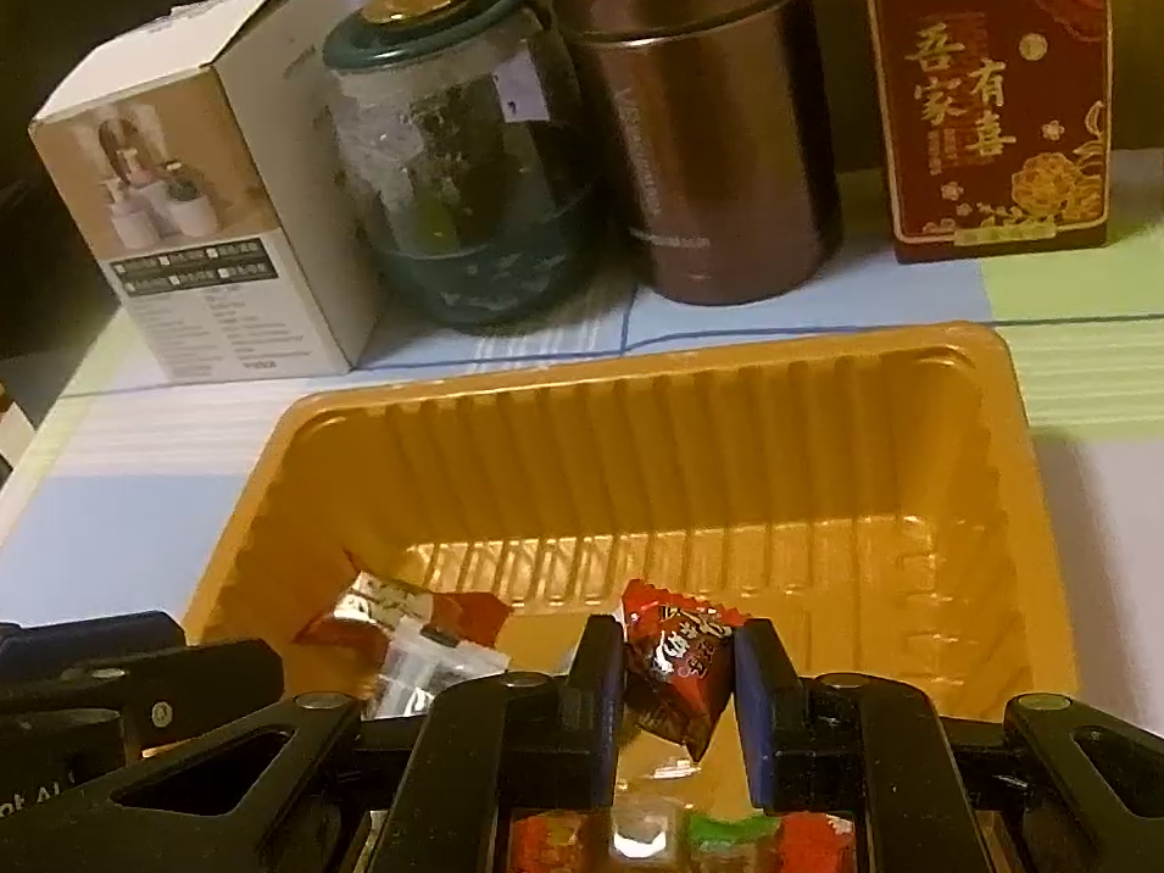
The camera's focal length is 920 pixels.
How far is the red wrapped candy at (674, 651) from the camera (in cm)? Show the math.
Real size ≈ 2.2 cm
Edges: (651, 734), (691, 596)
Size in pixels = √((691 − 651)² + (734 − 596)²) = 144 px
Distance = focal length × real size / size in pixels = 920 × 2.2 / 144 = 14.1 cm
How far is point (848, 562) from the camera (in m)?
0.31
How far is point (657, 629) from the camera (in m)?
0.14
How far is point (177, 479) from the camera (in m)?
0.42
